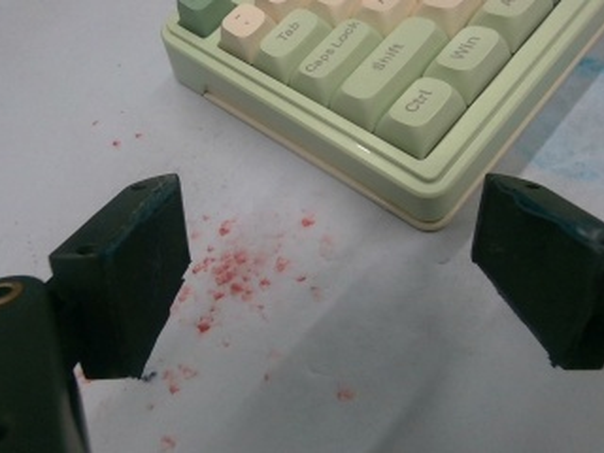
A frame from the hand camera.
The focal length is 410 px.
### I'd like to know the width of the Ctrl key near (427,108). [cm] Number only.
2

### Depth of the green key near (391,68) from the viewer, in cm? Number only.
13

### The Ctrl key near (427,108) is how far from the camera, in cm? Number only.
12

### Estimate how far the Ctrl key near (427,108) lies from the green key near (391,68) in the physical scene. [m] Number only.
0.02

